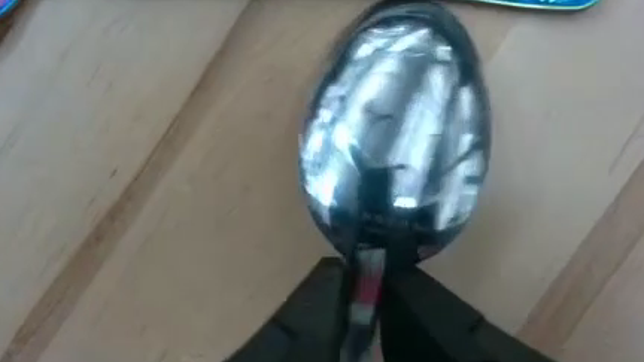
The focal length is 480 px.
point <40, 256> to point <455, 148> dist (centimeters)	9.1
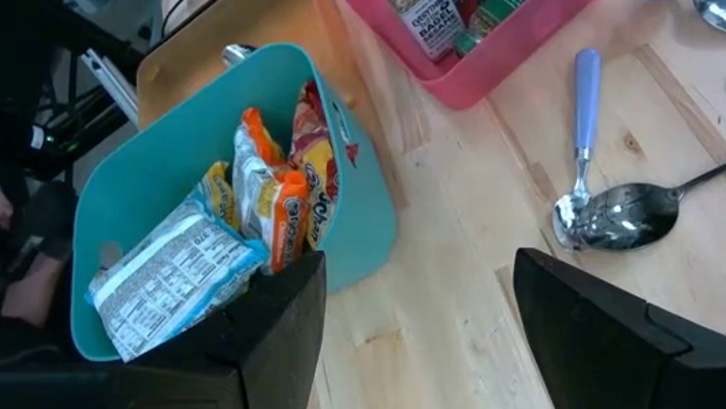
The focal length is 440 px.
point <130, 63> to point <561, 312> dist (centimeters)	62.6
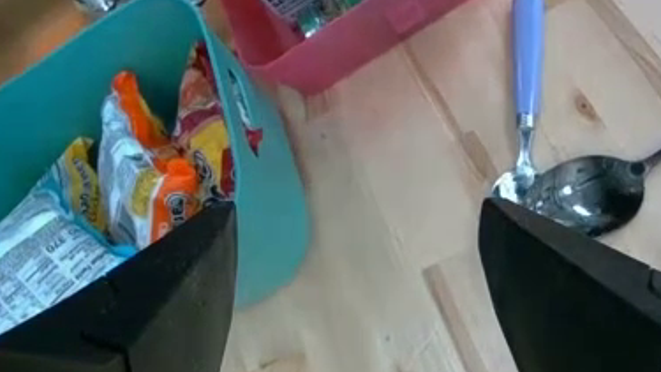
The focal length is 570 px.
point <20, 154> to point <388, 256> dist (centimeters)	29.0
